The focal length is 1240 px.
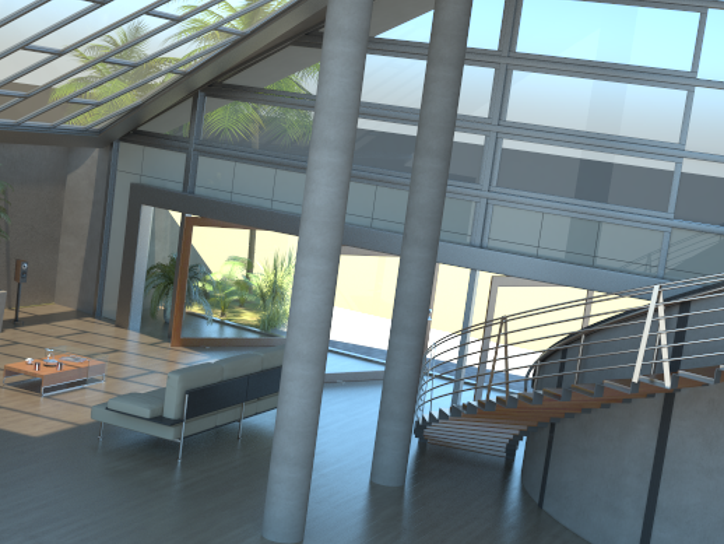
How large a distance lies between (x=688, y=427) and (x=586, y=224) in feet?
17.7

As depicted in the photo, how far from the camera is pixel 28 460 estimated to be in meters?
12.3

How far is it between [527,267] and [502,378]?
157cm

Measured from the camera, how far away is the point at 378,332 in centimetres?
1807

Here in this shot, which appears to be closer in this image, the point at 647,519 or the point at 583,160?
the point at 647,519

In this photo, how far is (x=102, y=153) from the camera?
794 inches

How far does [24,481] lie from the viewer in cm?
1166

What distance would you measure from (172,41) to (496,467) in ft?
22.5

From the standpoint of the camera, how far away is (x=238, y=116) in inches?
727

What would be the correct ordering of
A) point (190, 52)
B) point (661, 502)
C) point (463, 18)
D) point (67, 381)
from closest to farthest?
point (661, 502), point (463, 18), point (67, 381), point (190, 52)

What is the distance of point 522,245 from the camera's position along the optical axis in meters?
16.4

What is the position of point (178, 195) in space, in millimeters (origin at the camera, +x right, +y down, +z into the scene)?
(-2766, -1157, 18810)

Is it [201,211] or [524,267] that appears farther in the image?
[201,211]

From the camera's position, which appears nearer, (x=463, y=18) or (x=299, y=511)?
(x=299, y=511)

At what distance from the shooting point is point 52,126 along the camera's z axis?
59.7 feet

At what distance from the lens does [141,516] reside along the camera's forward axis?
11.1 m

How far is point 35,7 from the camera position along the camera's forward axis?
13.5 m

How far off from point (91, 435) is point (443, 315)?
1282 cm

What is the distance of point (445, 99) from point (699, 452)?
4280 mm

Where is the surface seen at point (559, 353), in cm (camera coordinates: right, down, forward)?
(206, 85, 1285)

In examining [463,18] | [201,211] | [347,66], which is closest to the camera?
[347,66]

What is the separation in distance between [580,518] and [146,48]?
828cm

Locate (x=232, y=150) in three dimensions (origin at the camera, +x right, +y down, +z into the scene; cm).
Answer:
(-191, -180, 1849)
